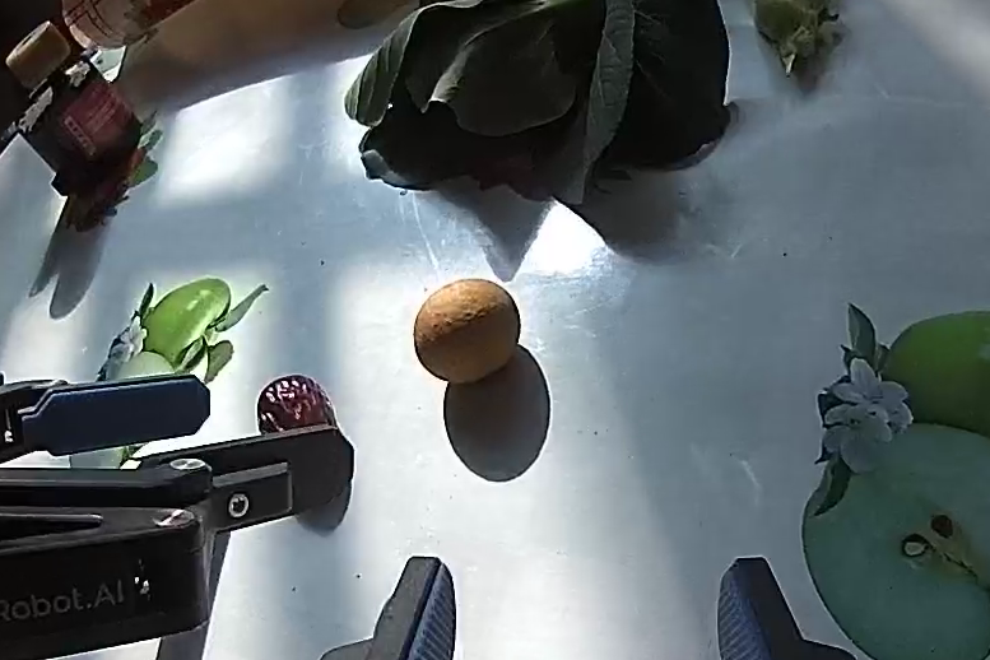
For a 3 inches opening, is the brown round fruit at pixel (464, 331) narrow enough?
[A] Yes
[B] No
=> A
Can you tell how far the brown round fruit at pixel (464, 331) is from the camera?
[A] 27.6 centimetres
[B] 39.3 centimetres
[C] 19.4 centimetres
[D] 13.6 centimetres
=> C
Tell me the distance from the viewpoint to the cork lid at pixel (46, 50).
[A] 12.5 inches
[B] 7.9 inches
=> A
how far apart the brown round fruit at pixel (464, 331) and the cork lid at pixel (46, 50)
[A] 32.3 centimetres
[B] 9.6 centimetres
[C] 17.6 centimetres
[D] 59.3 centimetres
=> A
